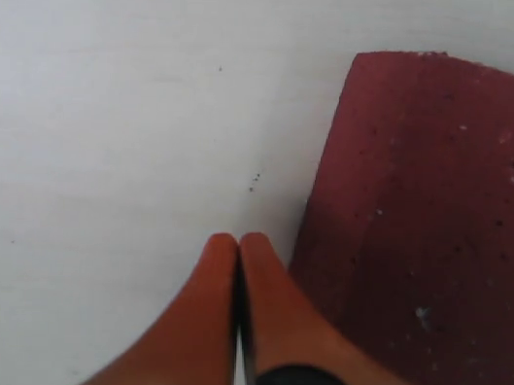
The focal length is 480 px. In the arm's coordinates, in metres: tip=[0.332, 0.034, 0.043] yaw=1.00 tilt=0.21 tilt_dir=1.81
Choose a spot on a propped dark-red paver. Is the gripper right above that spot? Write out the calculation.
Propped dark-red paver: pixel (421, 248)
Going straight down, the gripper lands at: (216, 204)
Offset right in the image ≈ 0.047 m
Offset up in the image ≈ 0.004 m
Image right, in the arm's axes = (cos(yaw), sin(yaw)) = (cos(1.00), sin(1.00)) = (0.540, 0.841)
Image up, in the arm's axes = (-sin(yaw), cos(yaw)) = (-0.841, 0.540)
Move = offset right · image right + offset up · image up = 0.047 · (0.540, 0.841) + 0.004 · (-0.841, 0.540) = (0.022, 0.042) m
Goal = tip + move = (0.332, 0.034) + (0.022, 0.042) = (0.354, 0.076) m
Length of the move = √(0.022² + 0.042²) = 0.047 m
Lined up (within 0.02 m)? 0.047 ≥ 0.02, so no
